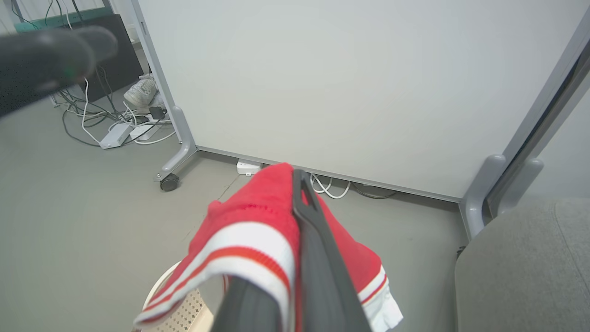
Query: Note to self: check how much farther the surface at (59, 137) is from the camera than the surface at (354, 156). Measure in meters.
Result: How much farther the surface at (59, 137) is than the surface at (354, 156) from the camera: 0.477m.
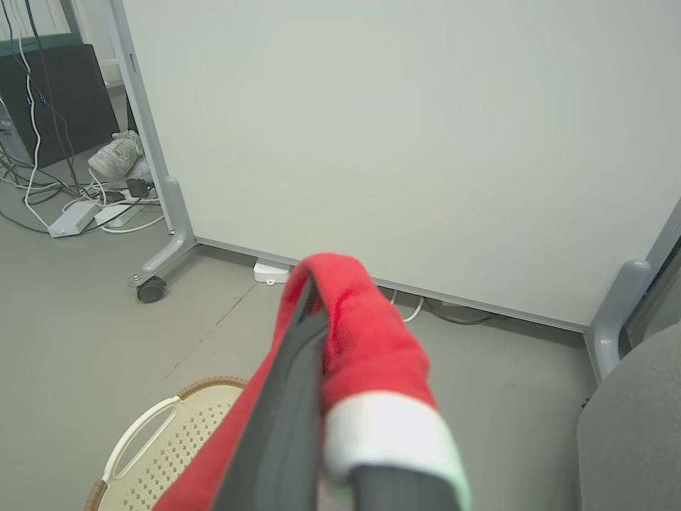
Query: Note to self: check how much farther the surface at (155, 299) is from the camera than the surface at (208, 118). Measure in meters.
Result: How much farther the surface at (155, 299) is than the surface at (208, 118) from the camera: 0.129m.
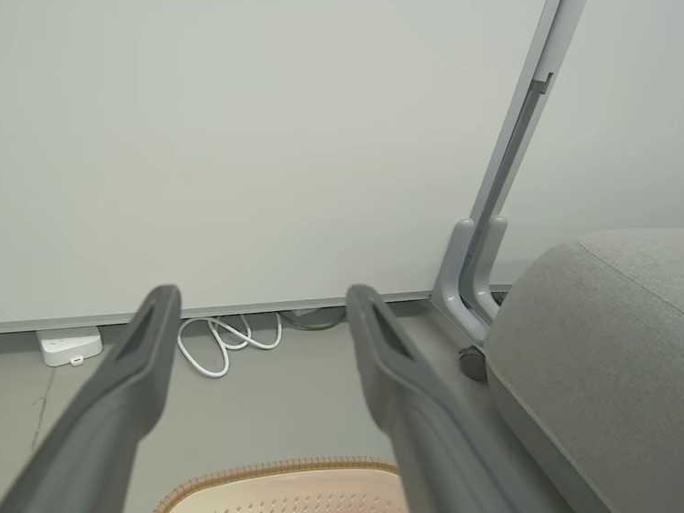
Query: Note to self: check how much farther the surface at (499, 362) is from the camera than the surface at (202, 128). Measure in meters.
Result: How much farther the surface at (499, 362) is than the surface at (202, 128) from the camera: 0.092m.
